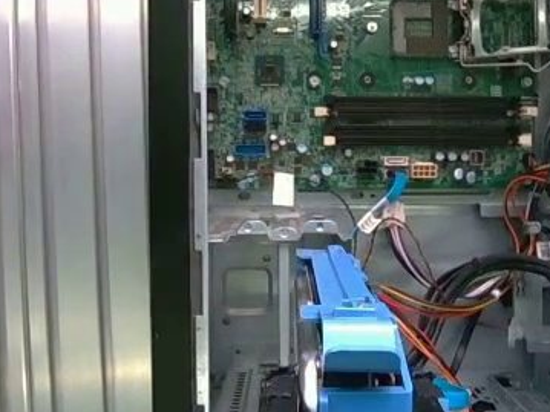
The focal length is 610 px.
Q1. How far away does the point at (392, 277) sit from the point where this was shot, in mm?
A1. 457

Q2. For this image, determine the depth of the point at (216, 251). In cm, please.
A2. 46.5

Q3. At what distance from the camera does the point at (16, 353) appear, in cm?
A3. 47.5

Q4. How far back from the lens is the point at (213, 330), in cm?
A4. 46.7

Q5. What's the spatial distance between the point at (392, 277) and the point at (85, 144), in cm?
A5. 25.4

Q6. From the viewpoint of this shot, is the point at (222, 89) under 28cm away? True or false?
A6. false

